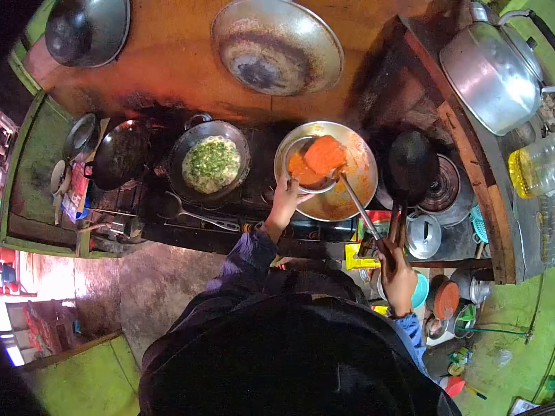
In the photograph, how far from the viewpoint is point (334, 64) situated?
38.1 centimetres

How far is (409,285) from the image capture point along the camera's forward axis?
359 mm

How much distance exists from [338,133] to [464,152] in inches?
18.64

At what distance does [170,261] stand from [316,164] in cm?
137.3

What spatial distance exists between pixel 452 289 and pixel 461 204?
0.984 metres

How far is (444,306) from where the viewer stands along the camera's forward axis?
114.8 centimetres

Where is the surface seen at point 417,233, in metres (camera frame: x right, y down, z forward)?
(0.587, 0.111, 0.760)

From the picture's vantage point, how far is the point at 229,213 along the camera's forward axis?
74.8 centimetres

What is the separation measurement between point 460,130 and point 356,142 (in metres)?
0.446

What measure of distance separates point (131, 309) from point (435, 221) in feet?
7.011

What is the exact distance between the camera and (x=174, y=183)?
2.388 feet

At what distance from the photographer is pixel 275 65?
377 millimetres

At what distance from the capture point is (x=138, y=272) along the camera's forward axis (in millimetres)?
1375

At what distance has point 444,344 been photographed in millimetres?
1188

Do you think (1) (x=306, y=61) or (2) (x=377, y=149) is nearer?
(1) (x=306, y=61)

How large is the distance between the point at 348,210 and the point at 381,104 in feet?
1.320

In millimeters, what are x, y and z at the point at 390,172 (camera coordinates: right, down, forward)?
(416, -132, 705)

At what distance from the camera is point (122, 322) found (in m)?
1.320

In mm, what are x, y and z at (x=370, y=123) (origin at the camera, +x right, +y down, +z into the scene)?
(330, -306, 677)
